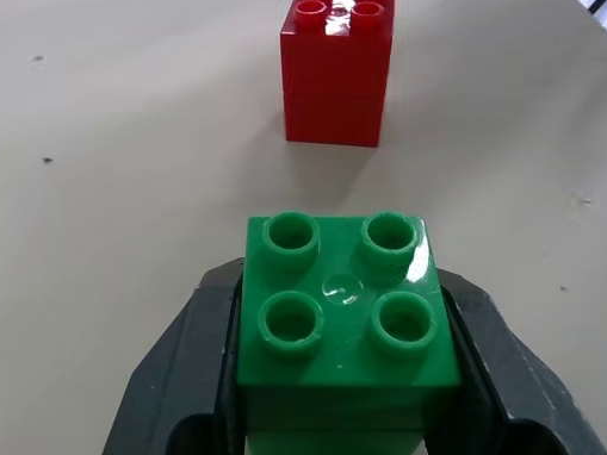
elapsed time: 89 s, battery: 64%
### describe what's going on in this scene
a dark gripper has its fingers on either side of a green toy block with round studs on top. a red block of a similar kind stands further back on a pale surface with a few dark specks.

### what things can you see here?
two toy blocks, gripper fingers, a pale surface

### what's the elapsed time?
the elapsed time is 89 seconds.

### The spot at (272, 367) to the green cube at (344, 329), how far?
~1.2 centimeters

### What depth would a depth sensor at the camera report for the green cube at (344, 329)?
~7.1 centimeters

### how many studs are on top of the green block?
four

